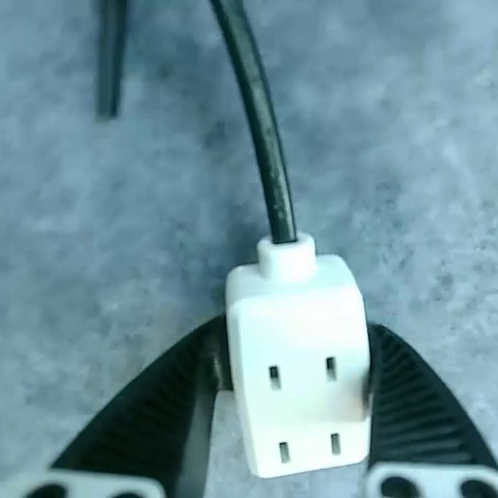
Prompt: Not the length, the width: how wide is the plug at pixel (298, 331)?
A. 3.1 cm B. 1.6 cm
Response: A

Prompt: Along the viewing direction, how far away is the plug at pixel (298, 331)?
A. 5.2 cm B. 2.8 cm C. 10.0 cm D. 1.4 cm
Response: C

